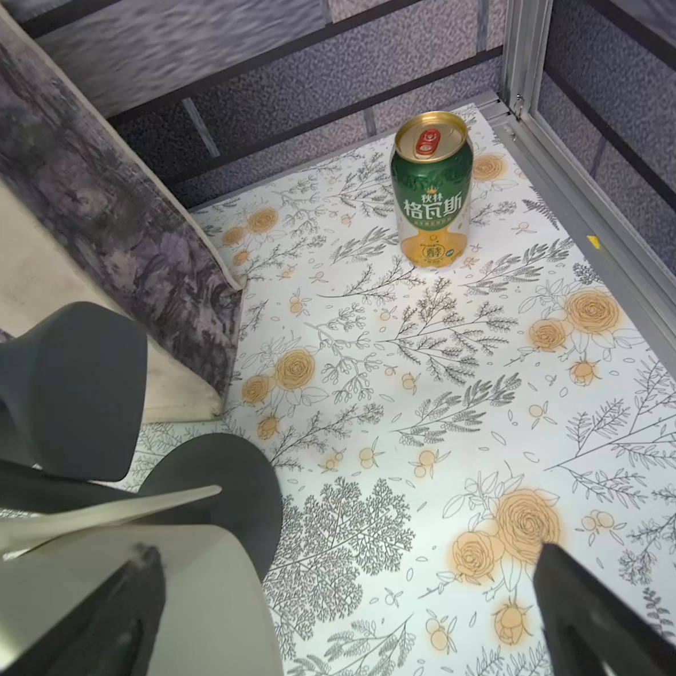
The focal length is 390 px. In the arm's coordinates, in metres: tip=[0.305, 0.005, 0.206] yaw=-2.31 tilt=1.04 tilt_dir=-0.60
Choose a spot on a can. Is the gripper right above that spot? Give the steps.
Can: pixel (432, 151)
Going straight down, the gripper lands at: (413, 592)
Error right in the image ≈ 0.048 m
Error up in the image ≈ 0.267 m
Image right, in the arm's axes = (cos(yaw), sin(yaw)) = (cos(-2.31), sin(-2.31)) = (-0.674, -0.739)
Image up, in the arm's axes = (-sin(yaw), cos(yaw)) = (0.739, -0.674)
Move = error right * image right + error up * image up = 0.048 * (-0.674, -0.739) + 0.267 * (0.739, -0.674) = (0.165, -0.215) m
Goal = tip + move = (0.305, 0.005) + (0.165, -0.215) = (0.470, -0.210) m
Length of the move = sqrt(0.165^2 + (-0.215)^2) = 0.271 m
Lined up (within 0.02 m)? 0.271 >= 0.02, so no
